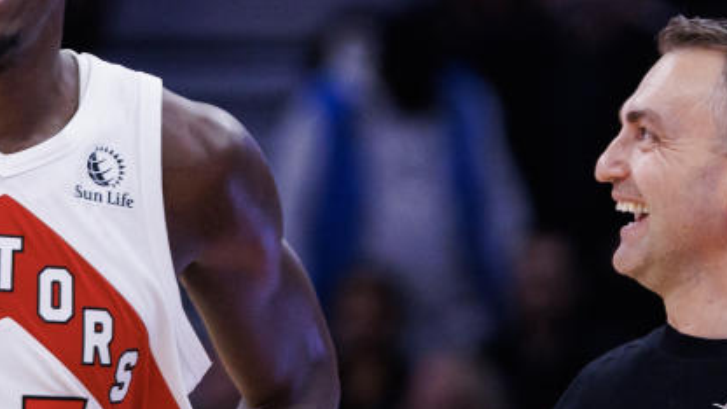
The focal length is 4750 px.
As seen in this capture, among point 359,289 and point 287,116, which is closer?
point 359,289

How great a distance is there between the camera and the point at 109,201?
29.0 feet

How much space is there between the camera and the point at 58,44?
910 cm

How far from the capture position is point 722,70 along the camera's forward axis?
826 centimetres

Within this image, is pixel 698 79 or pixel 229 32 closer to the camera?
pixel 698 79

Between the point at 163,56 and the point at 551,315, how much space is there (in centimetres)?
535

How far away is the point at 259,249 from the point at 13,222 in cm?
91

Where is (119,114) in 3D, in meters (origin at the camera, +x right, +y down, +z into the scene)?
(-0.47, -0.17, 9.11)

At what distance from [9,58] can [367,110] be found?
8863mm

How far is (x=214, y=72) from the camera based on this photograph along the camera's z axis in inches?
849

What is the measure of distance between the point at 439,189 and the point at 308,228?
0.51m

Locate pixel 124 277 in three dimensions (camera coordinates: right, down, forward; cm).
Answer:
(-44, 13, 878)

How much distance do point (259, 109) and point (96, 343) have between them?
493 inches

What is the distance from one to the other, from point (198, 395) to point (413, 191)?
5.31ft

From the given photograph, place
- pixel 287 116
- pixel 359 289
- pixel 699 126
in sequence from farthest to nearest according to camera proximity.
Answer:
1. pixel 287 116
2. pixel 359 289
3. pixel 699 126

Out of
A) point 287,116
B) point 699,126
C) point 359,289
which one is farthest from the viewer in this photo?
point 287,116

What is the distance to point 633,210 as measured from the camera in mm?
8440

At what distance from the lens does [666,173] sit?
824 cm

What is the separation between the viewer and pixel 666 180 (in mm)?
8223

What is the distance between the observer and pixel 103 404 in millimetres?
8731

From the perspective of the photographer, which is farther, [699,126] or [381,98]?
[381,98]

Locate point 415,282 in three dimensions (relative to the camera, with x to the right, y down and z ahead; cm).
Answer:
(19, 29, 1775)

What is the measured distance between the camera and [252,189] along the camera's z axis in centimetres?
936
